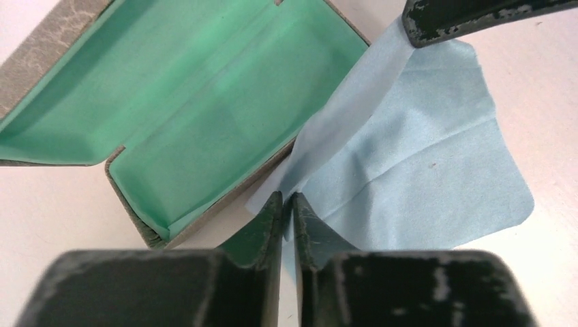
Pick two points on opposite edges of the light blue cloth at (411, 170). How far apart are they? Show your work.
Real size ≈ 10.1 cm
Opposite edges: (328, 101), (487, 234)
Size in the image = √((487 − 328)² + (234 − 101)²) = 207 px
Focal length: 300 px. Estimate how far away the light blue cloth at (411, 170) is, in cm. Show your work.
Distance = focal length × real size / size in the image = 300 × 10.1 / 207 = 14.6 cm
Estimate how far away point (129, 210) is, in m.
0.169
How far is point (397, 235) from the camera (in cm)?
14.8
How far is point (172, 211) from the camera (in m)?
0.178
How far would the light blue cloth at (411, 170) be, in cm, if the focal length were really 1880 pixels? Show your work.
Distance = focal length × real size / size in the image = 1880 × 10.1 / 207 = 91.7 cm
